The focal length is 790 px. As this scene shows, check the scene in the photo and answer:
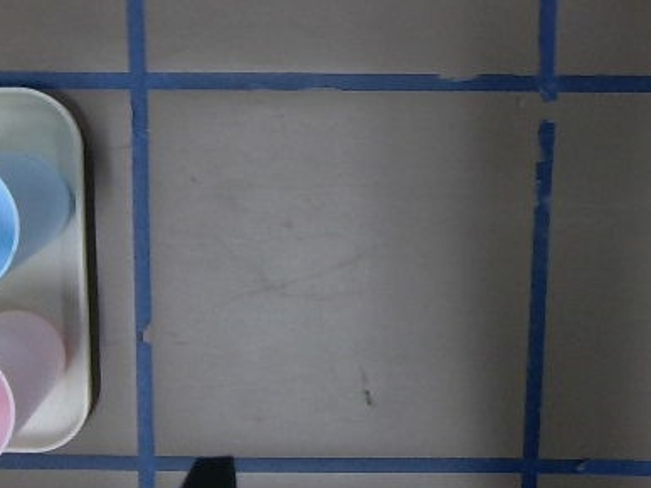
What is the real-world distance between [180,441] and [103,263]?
12.3 cm

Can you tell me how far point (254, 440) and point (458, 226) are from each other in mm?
187

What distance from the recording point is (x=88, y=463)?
0.527 metres

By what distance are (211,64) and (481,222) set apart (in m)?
0.182

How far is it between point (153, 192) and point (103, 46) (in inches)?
3.46

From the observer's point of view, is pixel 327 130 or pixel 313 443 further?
pixel 313 443

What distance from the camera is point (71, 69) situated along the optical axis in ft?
1.519

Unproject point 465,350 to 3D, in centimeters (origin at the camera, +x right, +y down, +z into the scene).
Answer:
(8.6, 6.6, 48.3)

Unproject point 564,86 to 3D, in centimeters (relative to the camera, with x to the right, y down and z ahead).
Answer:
(13.7, -9.0, 43.5)

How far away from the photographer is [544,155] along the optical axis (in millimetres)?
447

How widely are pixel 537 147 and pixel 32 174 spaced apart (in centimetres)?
27.9

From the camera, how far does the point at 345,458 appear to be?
0.510m

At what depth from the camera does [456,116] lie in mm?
446

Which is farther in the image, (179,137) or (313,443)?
(313,443)

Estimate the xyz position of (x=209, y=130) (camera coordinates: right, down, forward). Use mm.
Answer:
(-67, -66, 464)

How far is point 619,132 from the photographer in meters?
0.438

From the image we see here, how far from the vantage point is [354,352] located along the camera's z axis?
491mm

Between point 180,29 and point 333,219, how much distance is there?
0.139 metres

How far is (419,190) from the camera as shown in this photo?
0.460 m

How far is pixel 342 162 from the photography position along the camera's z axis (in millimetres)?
461
